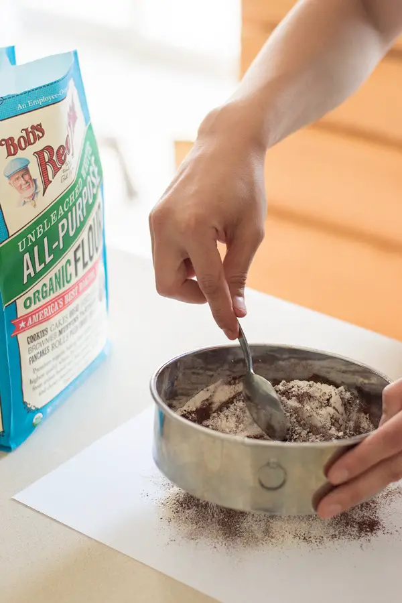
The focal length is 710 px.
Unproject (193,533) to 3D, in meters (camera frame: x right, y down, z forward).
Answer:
(-0.01, 0.21, 0.63)

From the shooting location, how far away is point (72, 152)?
0.80m

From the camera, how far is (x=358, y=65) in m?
0.91

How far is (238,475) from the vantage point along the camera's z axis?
1.87 ft

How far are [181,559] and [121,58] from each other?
5.60 ft

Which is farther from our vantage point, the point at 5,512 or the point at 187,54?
the point at 187,54

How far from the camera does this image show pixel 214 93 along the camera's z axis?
1.83 meters

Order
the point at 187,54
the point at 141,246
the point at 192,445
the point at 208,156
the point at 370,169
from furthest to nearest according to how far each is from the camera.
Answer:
the point at 141,246
the point at 187,54
the point at 370,169
the point at 208,156
the point at 192,445

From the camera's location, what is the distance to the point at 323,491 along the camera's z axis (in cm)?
58

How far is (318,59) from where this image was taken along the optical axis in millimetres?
842

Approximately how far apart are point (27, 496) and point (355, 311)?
1130mm

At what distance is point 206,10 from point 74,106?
1.09m

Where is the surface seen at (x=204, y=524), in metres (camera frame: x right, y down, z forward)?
(0.00, 0.20, 0.64)

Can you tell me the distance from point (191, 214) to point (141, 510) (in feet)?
0.93

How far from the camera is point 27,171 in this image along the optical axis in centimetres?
73

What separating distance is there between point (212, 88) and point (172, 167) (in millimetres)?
371

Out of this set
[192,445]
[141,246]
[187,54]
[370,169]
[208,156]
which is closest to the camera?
[192,445]

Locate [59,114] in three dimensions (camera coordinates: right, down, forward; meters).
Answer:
(-0.15, -0.20, 0.76)

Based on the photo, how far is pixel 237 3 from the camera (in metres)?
1.67

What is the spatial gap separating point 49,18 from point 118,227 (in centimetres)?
70

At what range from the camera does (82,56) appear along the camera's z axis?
210cm

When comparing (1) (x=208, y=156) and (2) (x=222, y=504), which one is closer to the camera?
(2) (x=222, y=504)

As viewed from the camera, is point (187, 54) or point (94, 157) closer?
point (94, 157)
